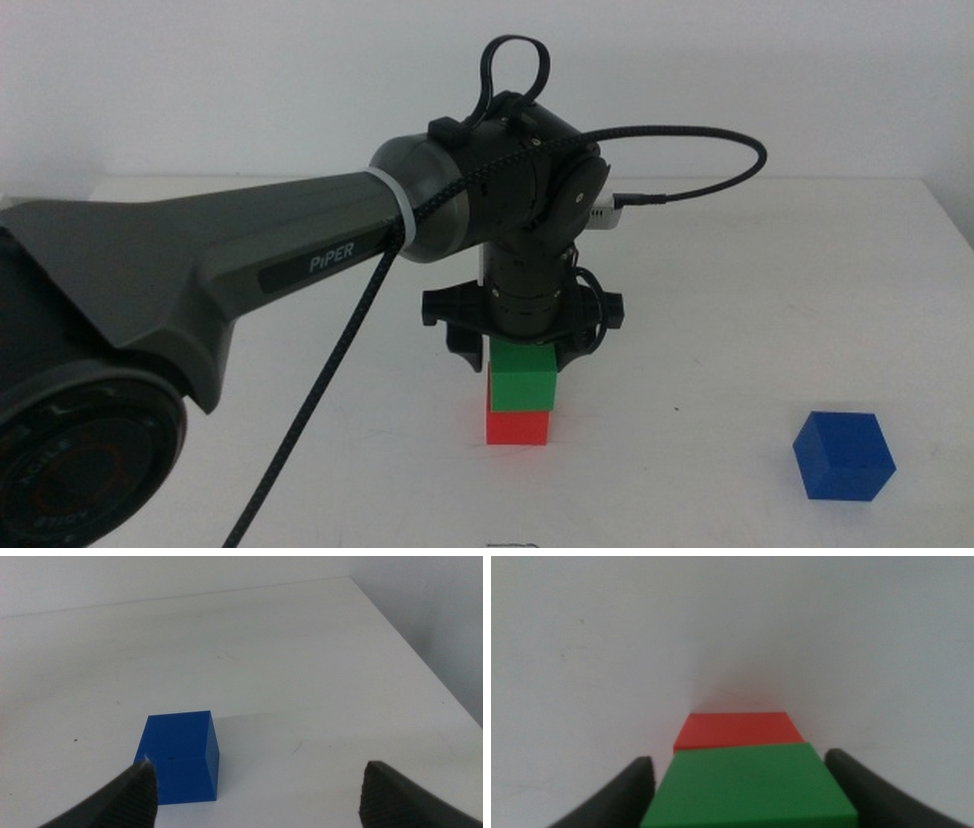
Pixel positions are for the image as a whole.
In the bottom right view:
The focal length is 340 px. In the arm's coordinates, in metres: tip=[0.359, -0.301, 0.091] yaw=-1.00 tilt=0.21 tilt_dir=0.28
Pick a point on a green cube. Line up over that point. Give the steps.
Green cube: pixel (748, 787)
Where the gripper would land: (734, 736)
Gap right in the image ≈ -0.001 m
Gap up in the image ≈ 0.010 m, after correcting for the viewing angle (in raw pixels, the point is below the landing spot)
Image right, in the arm's axes = (cos(yaw), sin(yaw)) = (cos(-1.00), sin(-1.00)) = (0.540, -0.841)
Image up, in the arm's axes = (-sin(yaw), cos(yaw)) = (0.841, 0.540)
Move = gap right * image right + gap up * image up = -0.001 * (0.540, -0.841) + 0.010 * (0.841, 0.540) = (0.008, 0.006) m
Goal = tip + move = (0.359, -0.301) + (0.008, 0.006) = (0.367, -0.295) m
Distance to move = sqrt(0.008^2 + 0.006^2) = 0.010 m
Already lined up (within 0.02 m)? 0.010 < 0.02, so yes
